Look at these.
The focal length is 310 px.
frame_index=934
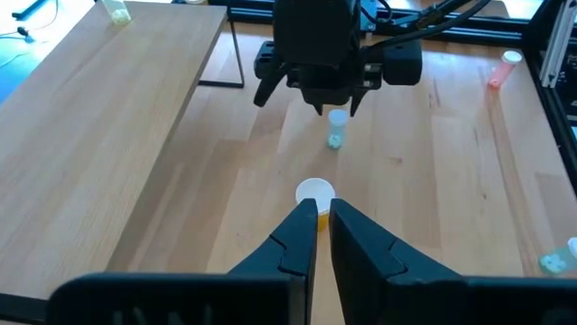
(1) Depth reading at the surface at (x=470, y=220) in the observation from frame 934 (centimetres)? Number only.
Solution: 40
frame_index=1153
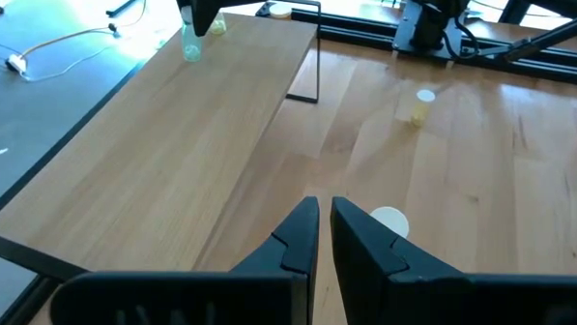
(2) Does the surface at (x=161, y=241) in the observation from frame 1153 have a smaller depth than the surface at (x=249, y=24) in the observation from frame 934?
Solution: yes
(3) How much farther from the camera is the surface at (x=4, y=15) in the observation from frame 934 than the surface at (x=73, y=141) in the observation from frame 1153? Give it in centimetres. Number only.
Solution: 173
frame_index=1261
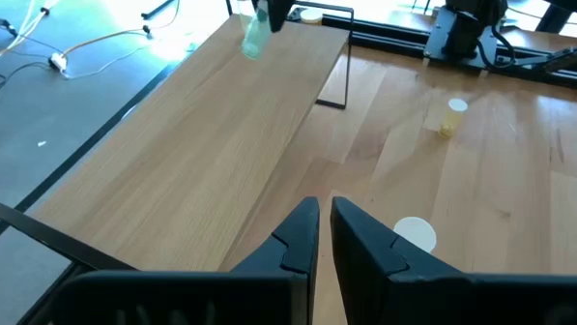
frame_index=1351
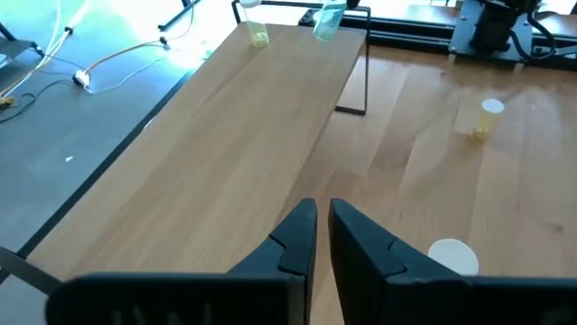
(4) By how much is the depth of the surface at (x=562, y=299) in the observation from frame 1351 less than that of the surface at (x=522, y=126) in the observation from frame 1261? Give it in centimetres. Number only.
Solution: 47
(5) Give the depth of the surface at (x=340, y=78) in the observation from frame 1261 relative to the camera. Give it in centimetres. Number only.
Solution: 61
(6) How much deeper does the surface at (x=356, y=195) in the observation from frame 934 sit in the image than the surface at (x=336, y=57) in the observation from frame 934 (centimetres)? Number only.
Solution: 17
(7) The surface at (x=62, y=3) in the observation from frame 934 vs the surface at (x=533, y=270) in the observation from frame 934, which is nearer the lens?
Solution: surface at (x=533, y=270) in the observation from frame 934
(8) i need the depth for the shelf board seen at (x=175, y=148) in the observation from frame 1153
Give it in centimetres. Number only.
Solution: 32
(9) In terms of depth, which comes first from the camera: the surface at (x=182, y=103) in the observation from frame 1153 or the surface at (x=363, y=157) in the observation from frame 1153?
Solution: surface at (x=182, y=103) in the observation from frame 1153
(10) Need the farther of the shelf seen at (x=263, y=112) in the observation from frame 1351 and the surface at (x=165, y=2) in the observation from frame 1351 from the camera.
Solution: surface at (x=165, y=2) in the observation from frame 1351
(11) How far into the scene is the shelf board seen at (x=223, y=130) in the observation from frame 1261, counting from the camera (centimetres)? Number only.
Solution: 35
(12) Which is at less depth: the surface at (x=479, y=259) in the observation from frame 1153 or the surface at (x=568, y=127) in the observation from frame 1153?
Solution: surface at (x=479, y=259) in the observation from frame 1153
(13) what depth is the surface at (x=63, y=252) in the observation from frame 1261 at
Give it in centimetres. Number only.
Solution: 24
